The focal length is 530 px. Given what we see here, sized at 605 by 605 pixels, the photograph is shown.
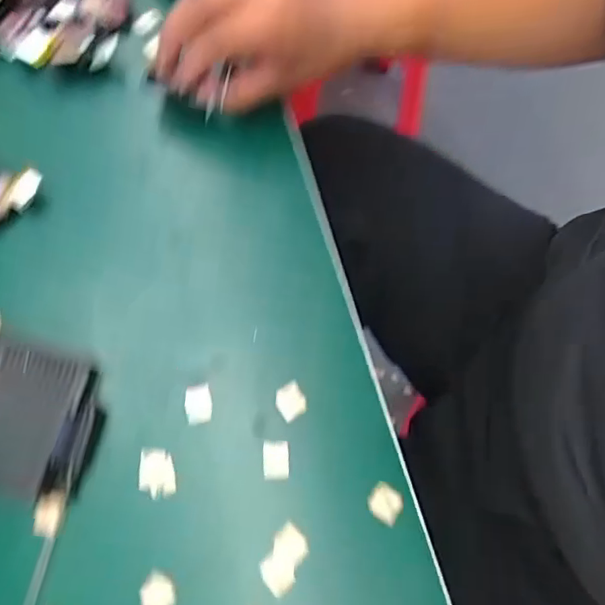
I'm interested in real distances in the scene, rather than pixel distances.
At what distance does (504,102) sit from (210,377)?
1.607 feet

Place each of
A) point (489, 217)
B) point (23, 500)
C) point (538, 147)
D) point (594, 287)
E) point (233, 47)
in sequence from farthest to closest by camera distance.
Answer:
point (538, 147) → point (489, 217) → point (594, 287) → point (233, 47) → point (23, 500)

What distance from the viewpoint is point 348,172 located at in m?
0.516

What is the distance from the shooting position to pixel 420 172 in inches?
20.45

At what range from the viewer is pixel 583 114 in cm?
62.1

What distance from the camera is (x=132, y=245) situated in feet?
1.211

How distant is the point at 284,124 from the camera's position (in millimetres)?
393

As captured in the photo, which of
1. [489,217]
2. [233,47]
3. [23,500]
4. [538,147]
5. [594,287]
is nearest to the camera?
[23,500]

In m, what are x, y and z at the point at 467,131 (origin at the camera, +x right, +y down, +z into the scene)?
(0.200, -0.208, 0.657)

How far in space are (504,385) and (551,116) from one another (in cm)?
34.6

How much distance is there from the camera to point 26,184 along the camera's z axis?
365 mm

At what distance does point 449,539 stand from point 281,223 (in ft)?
0.984

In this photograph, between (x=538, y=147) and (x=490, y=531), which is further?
(x=538, y=147)

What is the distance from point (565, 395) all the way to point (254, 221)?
23.3 cm

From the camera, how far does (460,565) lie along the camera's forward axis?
0.434m

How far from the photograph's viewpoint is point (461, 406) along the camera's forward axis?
1.572 feet

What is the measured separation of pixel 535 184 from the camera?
0.695 metres

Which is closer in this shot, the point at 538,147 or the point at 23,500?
the point at 23,500

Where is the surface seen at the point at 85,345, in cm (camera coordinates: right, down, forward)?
(-14.4, 2.9, 34.1)

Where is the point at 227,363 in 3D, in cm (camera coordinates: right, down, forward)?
(-4.9, 4.0, 34.3)

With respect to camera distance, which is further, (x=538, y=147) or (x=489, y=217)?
(x=538, y=147)

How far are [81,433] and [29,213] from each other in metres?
0.168

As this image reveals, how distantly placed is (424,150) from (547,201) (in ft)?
0.919
